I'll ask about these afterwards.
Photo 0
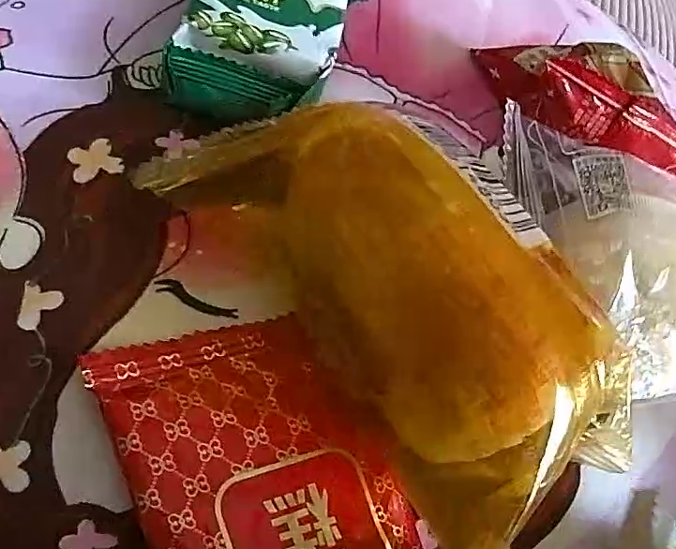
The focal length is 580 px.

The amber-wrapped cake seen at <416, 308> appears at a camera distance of 9.9cm.
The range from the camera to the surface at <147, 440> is 10.1cm.
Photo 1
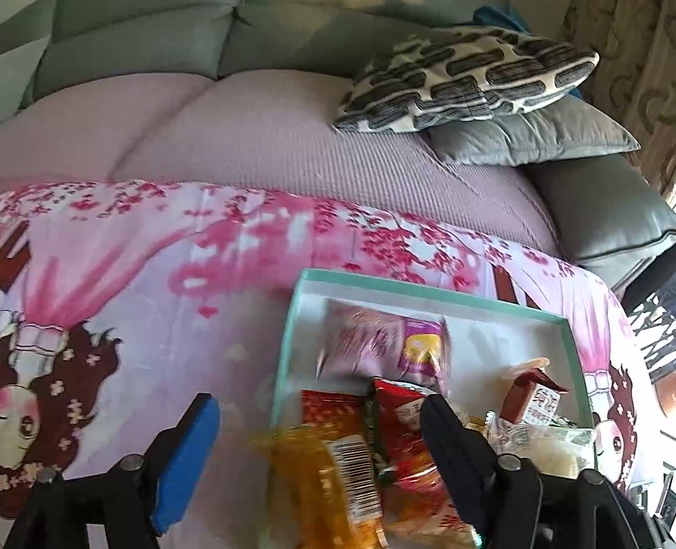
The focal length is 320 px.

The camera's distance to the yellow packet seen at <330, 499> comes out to 13.0cm.
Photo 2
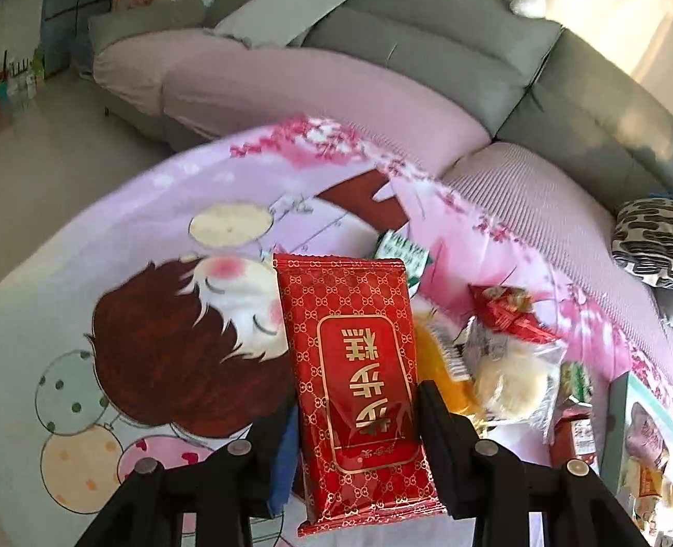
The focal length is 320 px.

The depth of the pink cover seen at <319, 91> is 58.2cm.
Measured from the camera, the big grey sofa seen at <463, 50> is 75.9cm away.
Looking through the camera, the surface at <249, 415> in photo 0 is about 10.9cm away.
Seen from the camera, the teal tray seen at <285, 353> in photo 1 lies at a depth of 21.3cm.
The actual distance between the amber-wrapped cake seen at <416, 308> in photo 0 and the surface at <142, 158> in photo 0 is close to 7.9cm.
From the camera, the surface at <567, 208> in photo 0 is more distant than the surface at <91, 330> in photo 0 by 2.6cm.
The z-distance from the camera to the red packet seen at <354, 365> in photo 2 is 11.0cm.
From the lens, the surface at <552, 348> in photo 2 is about 21.4cm away.
